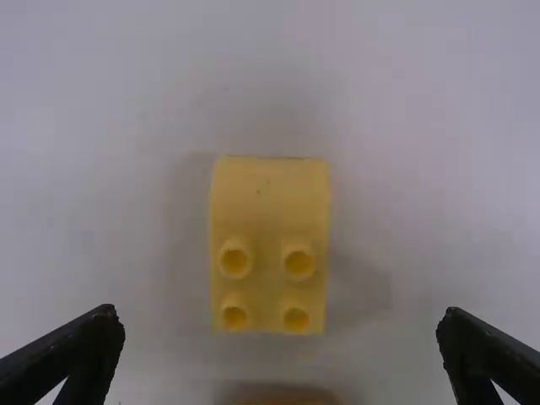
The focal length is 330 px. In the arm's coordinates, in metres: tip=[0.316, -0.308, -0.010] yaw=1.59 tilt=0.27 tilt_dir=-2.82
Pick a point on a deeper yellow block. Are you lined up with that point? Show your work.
Deeper yellow block: pixel (268, 202)
Going straight down, the gripper lands at: (278, 325)
Offset right in the picture ~ -0.002 m
Offset up in the picture ~ 0.037 m
Picture right, in the arm's axes = (cos(yaw), sin(yaw)) = (cos(1.59), sin(1.59)) = (-0.019, 1.000)
Picture up, in the arm's axes = (-sin(yaw), cos(yaw)) = (-1.000, -0.019)
Move = offset right * picture right + offset up * picture up = -0.002 * (-0.019, 1.000) + 0.037 * (-1.000, -0.019) = (-0.037, -0.003) m
Goal = tip + move = (0.316, -0.308) + (-0.037, -0.003) = (0.279, -0.311) m
Length of the move = sqrt((-0.037)**2 + (-0.003)**2) = 0.037 m
Lined up (within 0.02 m)? 0.037 >= 0.02, so no
